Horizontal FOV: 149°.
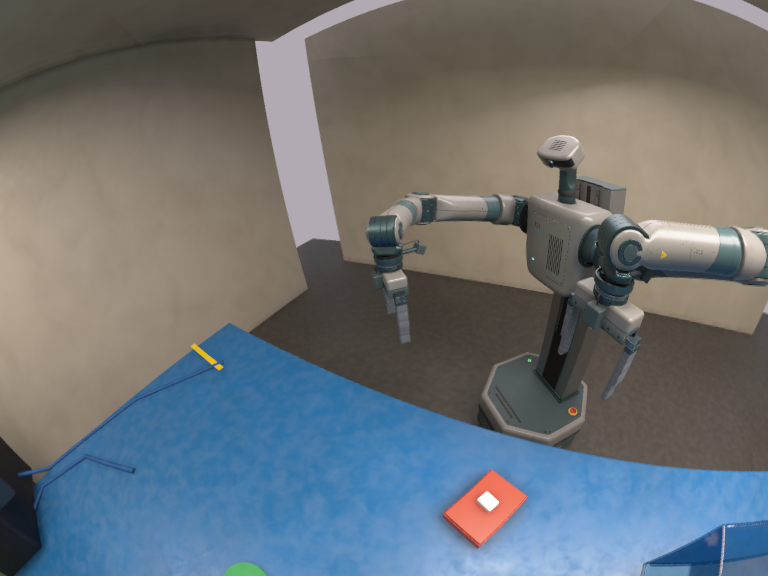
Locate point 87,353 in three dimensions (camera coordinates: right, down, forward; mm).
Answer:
(-2022, 447, 1249)

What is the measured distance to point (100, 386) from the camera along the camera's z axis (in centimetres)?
132.7

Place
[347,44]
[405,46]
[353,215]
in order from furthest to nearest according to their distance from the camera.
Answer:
[353,215] → [347,44] → [405,46]

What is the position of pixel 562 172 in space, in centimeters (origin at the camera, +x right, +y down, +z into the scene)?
(55.2, -35.7, 74.9)

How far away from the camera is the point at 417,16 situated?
1.72 meters

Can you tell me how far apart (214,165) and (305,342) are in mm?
1616

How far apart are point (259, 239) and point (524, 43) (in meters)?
2.74

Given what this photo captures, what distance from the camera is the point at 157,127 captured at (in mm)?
1433

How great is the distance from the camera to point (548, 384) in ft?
4.17

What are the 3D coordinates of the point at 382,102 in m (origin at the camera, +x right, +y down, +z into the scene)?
(-0.014, -1.691, 2.329)

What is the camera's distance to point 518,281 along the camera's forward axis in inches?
99.53

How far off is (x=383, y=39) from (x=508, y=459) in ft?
9.76

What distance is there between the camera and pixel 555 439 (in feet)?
3.43

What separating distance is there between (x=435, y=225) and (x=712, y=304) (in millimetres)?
2840

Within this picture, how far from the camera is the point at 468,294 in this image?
2.59 m

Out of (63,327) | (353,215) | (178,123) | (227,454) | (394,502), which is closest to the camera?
(394,502)

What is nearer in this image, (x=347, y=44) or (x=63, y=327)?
(x=63, y=327)

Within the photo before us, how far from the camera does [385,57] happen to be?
6.775ft

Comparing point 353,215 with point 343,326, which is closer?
point 343,326

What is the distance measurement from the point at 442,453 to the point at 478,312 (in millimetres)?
1827

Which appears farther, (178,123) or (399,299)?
(178,123)

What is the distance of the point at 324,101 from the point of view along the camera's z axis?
2606mm

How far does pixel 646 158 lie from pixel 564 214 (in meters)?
1.70
